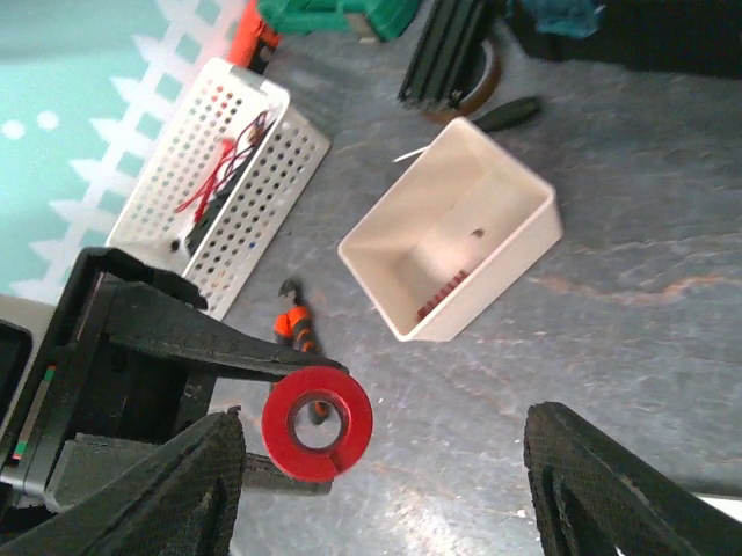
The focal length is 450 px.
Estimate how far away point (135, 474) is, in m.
0.066
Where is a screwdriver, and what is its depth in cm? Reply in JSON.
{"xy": [516, 112], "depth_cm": 37.6}
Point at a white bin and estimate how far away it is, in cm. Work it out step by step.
Position in the image: (470, 214)
Edge pixels: (392, 188), (504, 290)
Span in the image = sqrt((504 - 392)^2 + (290 - 188)^2) = 151 px
Physical span ≈ 11.8 cm
Distance = focal length * physical span / span in the image = 450 * 11.8 / 151 = 35.2 cm
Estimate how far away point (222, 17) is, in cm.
61.4
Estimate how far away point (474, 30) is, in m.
0.398
